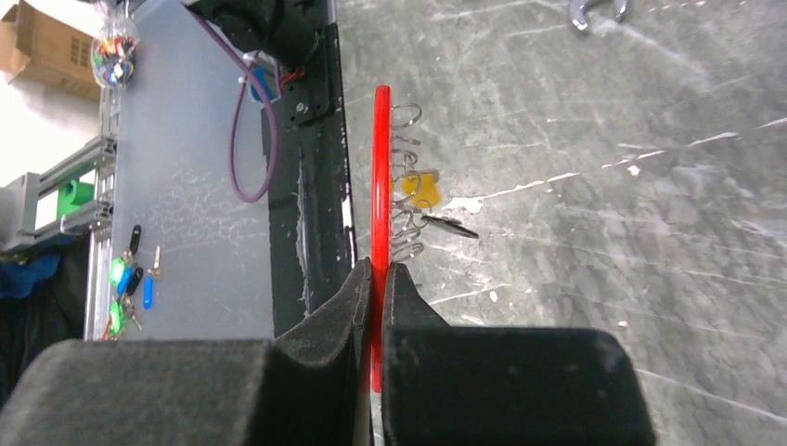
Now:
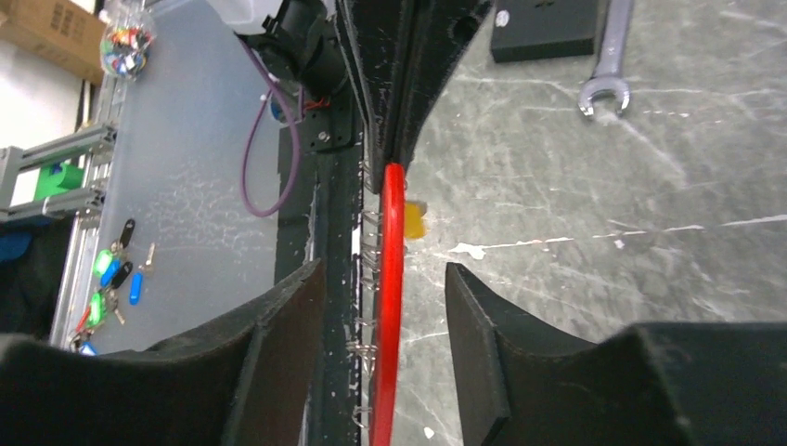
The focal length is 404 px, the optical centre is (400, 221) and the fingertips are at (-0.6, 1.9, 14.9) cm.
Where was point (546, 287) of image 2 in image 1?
[553, 233]
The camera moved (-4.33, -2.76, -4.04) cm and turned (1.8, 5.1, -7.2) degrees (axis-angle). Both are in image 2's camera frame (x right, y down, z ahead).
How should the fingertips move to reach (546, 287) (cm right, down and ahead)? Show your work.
Match in image 1: (553, 233)
Lens distortion: small
Corrected for the turn = (553, 233) rotated by (-1.8, -5.1, 7.2) degrees = (510, 262)
Disparity in x = 510 - 546 = -36 px
Pixels from centre = 510 - 400 = 110 px
Depth = (focal length · move right - pixels from centre · move ahead) / disparity = (404 · (-4.33) - 110 · (-4.04)) / (-36) = (-1749.32 - (-444.4)) / (-36) = -1304.92 / (-36) = 36.2 cm
Right of the camera = (x - centre x) · depth / focal length = (546 - 400) · 36.2 / 404 = 13.1 cm
Down from the camera = (y - centre y) · depth / focal length = (287 - 221) · 36.2 / 404 = 5.9 cm
From the fingertips = (right, down, depth) - fingertips = (13.1, 5.9, 36.2) - (-0.6, 1.9, 14.9) = (13.7, 4.0, 21.3) cm
Would the fingertips close on that exact spot? no
